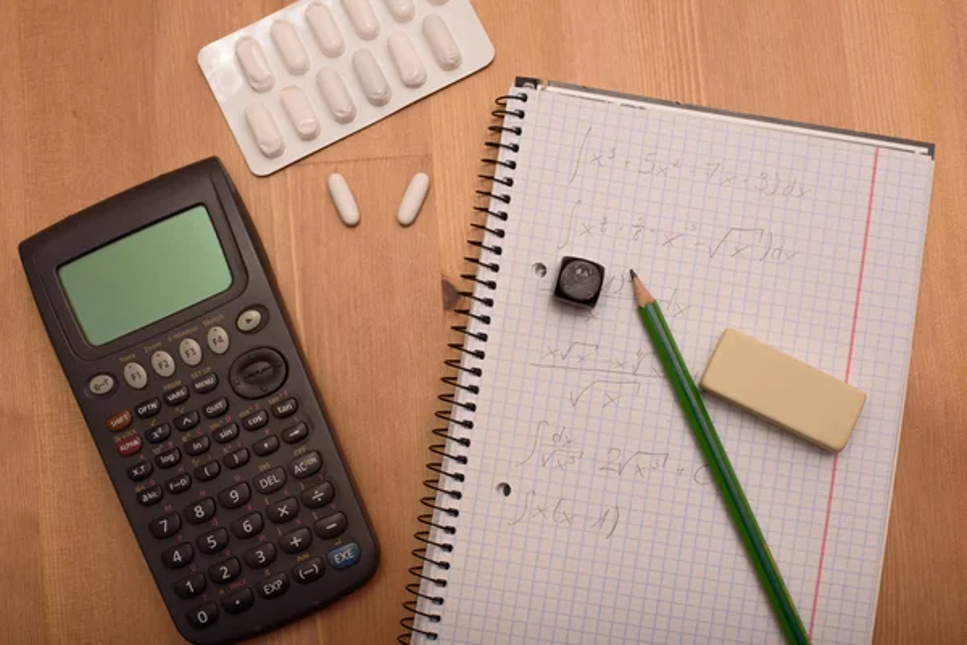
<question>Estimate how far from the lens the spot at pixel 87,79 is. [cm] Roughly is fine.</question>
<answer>~59 cm</answer>
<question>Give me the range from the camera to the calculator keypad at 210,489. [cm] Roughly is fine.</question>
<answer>~56 cm</answer>
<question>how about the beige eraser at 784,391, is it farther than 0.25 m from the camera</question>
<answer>yes</answer>
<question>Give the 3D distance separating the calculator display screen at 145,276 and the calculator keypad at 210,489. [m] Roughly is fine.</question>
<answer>~0.09 m</answer>
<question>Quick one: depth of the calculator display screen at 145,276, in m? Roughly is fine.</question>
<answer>~0.57 m</answer>
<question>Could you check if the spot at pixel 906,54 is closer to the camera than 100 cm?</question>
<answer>yes</answer>
